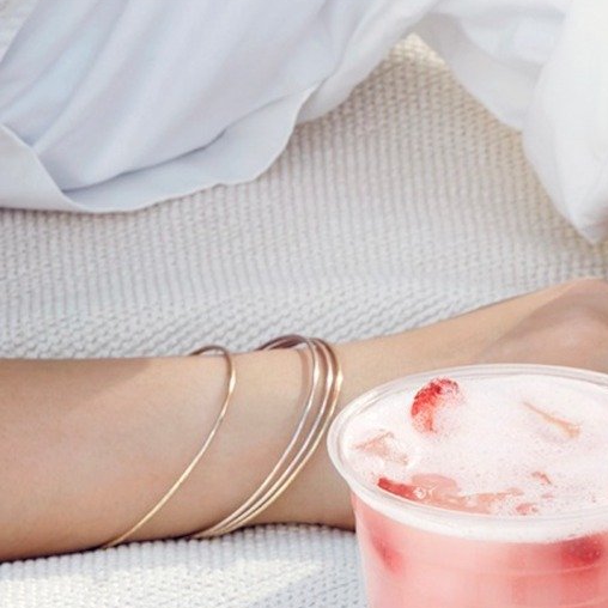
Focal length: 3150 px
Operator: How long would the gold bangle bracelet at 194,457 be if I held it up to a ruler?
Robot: 7.4 cm
